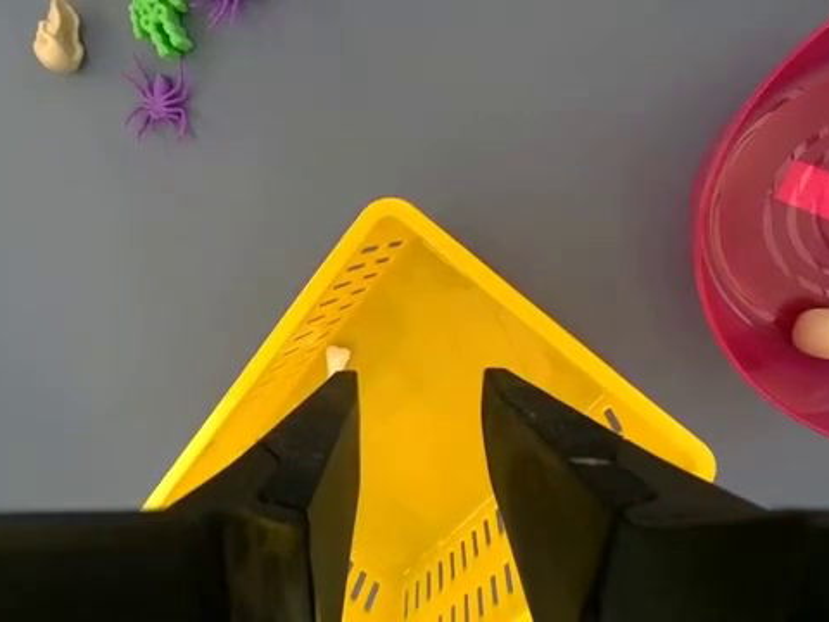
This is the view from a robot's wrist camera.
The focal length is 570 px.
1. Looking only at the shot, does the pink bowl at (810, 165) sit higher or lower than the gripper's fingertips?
higher
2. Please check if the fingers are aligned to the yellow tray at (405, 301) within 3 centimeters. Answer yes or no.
yes
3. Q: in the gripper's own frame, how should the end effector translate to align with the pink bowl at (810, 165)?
12 centimeters to the right; 4 centimeters up
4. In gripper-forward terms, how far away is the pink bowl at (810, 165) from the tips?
approximately 7 centimeters
